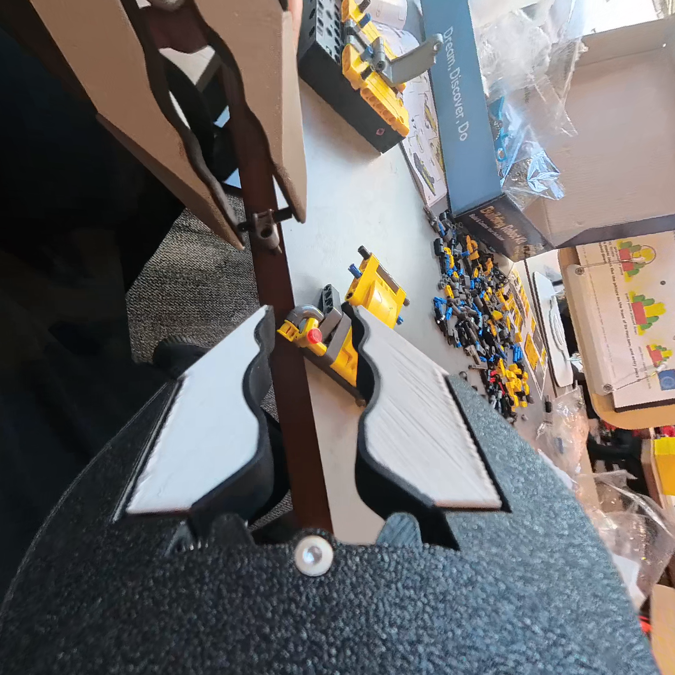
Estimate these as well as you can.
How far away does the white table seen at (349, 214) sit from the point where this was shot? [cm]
Approx. 24.7 centimetres
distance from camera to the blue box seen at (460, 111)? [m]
Approx. 0.398 metres
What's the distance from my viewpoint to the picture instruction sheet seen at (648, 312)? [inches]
Approx. 21.8 inches
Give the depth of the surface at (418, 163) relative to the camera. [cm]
Approx. 35.5 centimetres
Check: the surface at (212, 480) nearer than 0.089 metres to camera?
Yes
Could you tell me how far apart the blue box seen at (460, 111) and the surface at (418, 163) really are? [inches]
Approx. 4.2 inches
